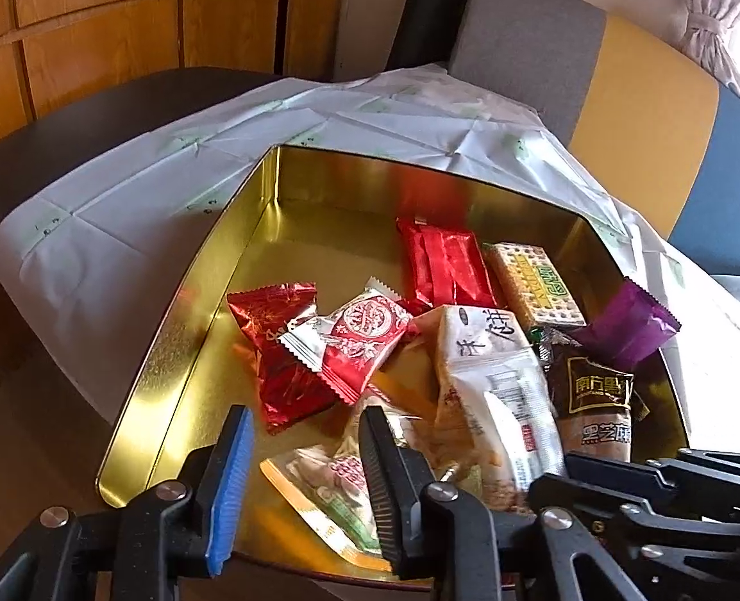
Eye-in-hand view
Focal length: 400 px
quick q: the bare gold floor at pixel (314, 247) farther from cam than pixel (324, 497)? Yes.
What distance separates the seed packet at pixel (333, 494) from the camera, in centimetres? 13
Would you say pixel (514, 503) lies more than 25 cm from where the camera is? No.
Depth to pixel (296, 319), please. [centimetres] 20
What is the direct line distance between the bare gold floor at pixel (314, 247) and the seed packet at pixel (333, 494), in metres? 0.19
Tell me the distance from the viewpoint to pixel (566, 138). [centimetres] 88
